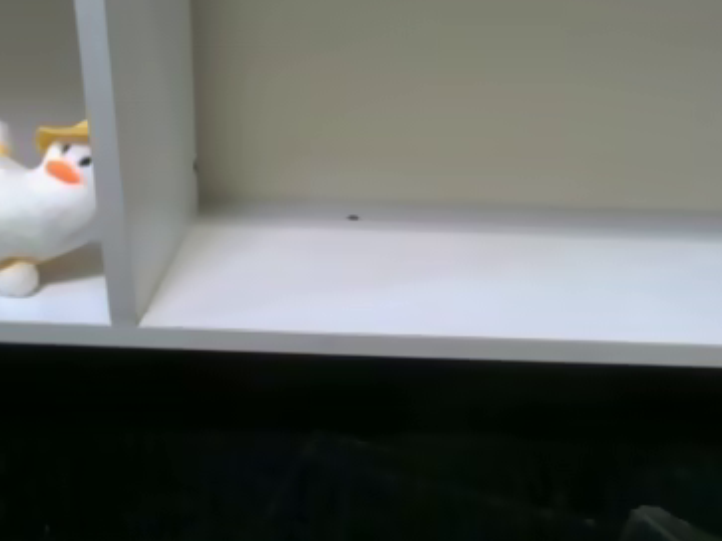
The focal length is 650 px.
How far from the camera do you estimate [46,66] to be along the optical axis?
413mm

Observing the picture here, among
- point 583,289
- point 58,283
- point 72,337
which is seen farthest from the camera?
point 583,289

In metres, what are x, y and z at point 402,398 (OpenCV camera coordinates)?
(0.025, 0.081, 0.407)

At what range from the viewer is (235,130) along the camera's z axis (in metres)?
0.459

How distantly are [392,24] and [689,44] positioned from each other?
19.4cm

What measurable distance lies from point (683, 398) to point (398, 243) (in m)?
0.202

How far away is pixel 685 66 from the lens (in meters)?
0.456

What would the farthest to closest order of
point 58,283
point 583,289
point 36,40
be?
1. point 36,40
2. point 583,289
3. point 58,283

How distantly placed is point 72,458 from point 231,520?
0.102 metres

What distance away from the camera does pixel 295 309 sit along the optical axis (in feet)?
1.074

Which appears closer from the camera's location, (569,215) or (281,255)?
(281,255)

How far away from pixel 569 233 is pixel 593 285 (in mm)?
77

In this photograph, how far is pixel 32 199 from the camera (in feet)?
1.018

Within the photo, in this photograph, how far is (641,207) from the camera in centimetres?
49.1

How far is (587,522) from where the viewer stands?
12.75 inches

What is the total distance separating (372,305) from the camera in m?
0.338

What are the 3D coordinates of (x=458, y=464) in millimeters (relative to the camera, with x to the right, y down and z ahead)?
(53, 106, 356)

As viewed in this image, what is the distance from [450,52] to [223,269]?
213 mm

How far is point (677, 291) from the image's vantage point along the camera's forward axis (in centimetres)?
37.6

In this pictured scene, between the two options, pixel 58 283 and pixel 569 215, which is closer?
pixel 58 283

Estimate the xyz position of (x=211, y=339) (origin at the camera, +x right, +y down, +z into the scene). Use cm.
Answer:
(-7.2, 3.3, 30.6)

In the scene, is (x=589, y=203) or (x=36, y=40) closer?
(x=36, y=40)

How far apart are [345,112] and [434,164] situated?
0.241 ft
